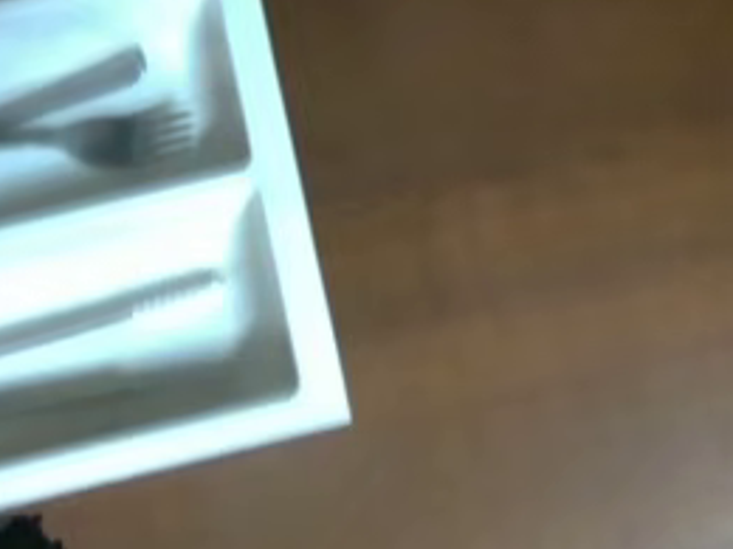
Give me the range from the camera to pixel 162,32.
Answer: 46 centimetres.
In this picture, how far from the camera is pixel 49,527?
Answer: 44 centimetres.
Is pixel 669,125 nearer than 20 centimetres to the camera or not?
Answer: Nope.
What's the z-distance of pixel 635,449 from the camera?
Answer: 42 centimetres.
So how far away from us is pixel 466,206 in this picture?
Answer: 45 centimetres.
Pixel 145,63 is how far from the camera?
Answer: 46 centimetres.
